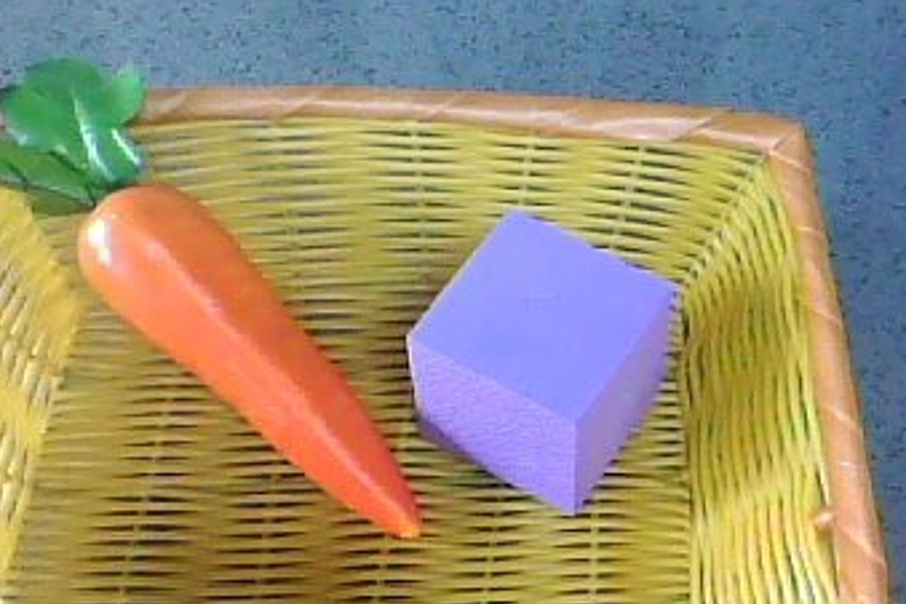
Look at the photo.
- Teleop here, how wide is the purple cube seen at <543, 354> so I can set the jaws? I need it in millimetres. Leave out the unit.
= 76
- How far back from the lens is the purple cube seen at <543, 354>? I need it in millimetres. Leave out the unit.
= 388
